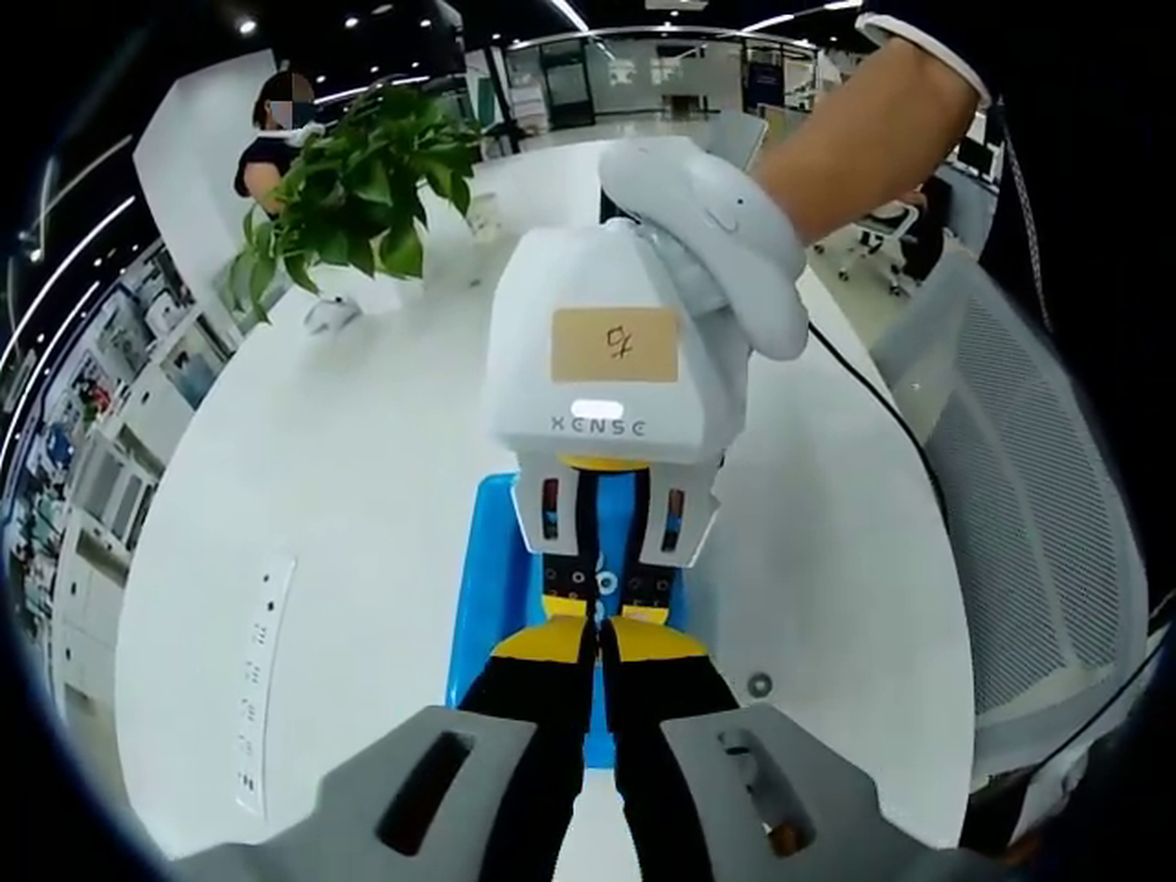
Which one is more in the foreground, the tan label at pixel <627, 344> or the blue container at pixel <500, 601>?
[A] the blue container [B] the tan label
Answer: B
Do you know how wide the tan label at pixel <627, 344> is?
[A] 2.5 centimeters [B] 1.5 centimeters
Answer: B
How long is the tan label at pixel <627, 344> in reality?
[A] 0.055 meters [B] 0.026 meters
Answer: B
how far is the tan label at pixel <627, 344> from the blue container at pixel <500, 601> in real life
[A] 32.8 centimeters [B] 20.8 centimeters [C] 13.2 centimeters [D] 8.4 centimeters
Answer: B
